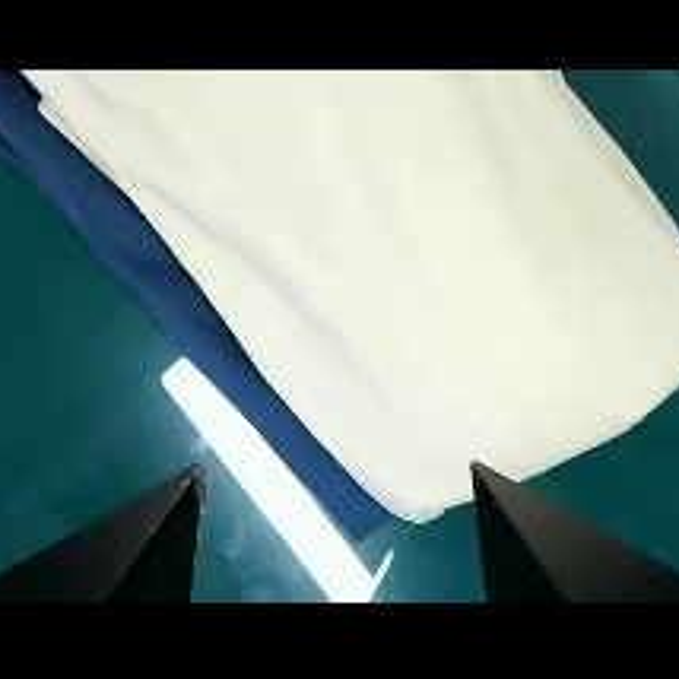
From where the camera stands, is pixel [36, 417] or pixel [547, 566] closer? -> pixel [547, 566]
How much extra distance from the camera does pixel [188, 445] have compared with pixel [96, 534]? -> 28.6 cm
Between pixel [96, 534] and pixel [493, 518], what's the distance? -> 7.9 cm
